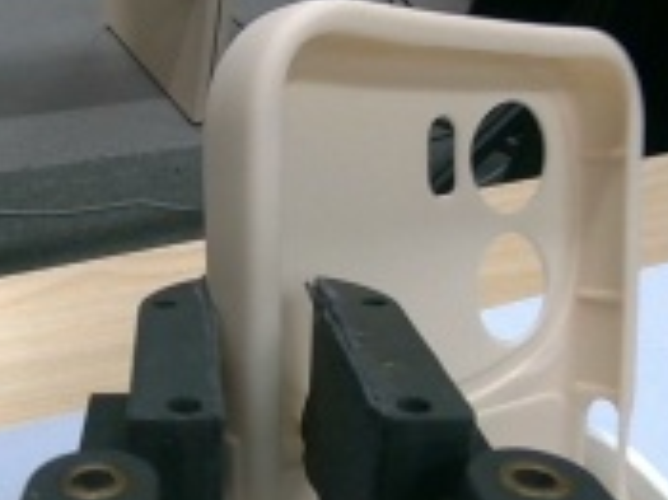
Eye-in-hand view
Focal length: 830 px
distance from camera to the cream phone case at x=425, y=238:
0.167m.
point x=162, y=242 depth estimate:
1.380m.
point x=498, y=284 z-depth:
0.381m.
closer one (point x=120, y=43, point x=658, y=402):
Point x=658, y=402.
depth of point x=55, y=341:
0.310m.
depth reading for point x=662, y=414:
0.313m.
Distance (point x=658, y=402, the cream phone case at x=425, y=238):
0.188m.
estimated depth of point x=82, y=20:
1.984m.
